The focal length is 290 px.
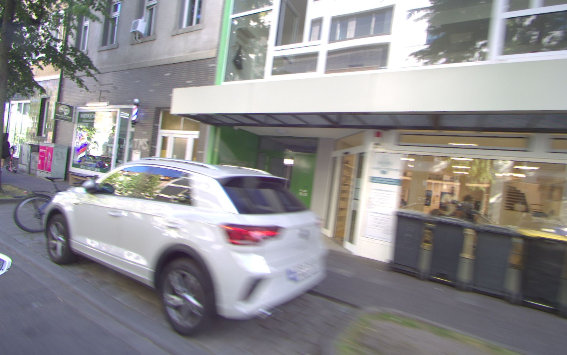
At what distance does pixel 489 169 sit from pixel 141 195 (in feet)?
41.7

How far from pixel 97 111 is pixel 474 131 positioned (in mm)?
12898

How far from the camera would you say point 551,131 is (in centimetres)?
443

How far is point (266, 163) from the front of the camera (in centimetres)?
954

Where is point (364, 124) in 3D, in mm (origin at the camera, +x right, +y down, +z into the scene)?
(1567, -1152, 5713)

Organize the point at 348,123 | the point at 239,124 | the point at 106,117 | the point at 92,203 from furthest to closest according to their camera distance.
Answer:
the point at 106,117, the point at 239,124, the point at 348,123, the point at 92,203

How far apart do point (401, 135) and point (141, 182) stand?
15.7 ft

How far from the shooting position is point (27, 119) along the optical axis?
15.2 meters

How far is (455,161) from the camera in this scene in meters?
5.27

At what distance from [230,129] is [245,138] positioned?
2.57ft

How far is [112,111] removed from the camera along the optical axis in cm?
1118

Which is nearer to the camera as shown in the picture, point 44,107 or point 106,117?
point 106,117

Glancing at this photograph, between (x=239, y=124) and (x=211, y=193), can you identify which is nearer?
(x=211, y=193)

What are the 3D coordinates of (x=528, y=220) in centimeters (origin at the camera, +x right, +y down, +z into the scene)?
(890, 121, 1064)

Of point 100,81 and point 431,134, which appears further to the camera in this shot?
point 100,81

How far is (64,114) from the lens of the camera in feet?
40.3

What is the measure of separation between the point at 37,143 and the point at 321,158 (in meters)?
14.7

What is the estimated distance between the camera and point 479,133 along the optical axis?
5.23 meters

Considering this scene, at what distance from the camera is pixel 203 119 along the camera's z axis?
25.7 feet

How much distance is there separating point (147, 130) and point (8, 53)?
3.89m

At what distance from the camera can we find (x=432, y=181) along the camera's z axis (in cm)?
2105

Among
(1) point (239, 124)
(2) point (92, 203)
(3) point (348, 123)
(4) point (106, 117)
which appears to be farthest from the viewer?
(4) point (106, 117)

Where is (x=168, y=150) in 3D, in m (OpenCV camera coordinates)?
(-3.89, -1.12, 9.73)
